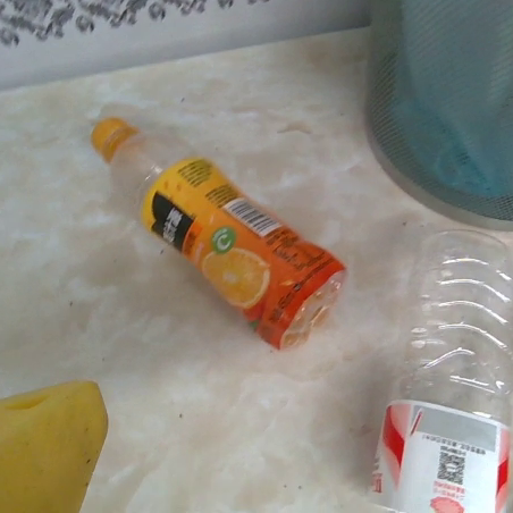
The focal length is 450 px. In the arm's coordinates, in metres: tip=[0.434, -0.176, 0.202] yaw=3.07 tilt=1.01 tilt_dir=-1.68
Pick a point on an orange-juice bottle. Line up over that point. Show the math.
Orange-juice bottle: pixel (235, 258)
Where the gripper would land: (307, 477)
Offset right in the image ~ -0.046 m
Offset up in the image ~ 0.106 m
Image right, in the arm's axes = (cos(yaw), sin(yaw)) = (cos(3.07), sin(3.07)) = (-0.997, 0.072)
Image up, in the arm's axes = (-sin(yaw), cos(yaw)) = (-0.072, -0.997)
Move = offset right * image right + offset up * image up = -0.046 * (-0.997, 0.072) + 0.106 * (-0.072, -0.997) = (0.038, -0.109) m
Target = tip + move = (0.434, -0.176) + (0.038, -0.109) = (0.472, -0.285) m
Length of the move = sqrt(0.038**2 + (-0.109)**2) = 0.115 m
Lined up before moving (within 0.02 m)? 0.115 >= 0.02, so no
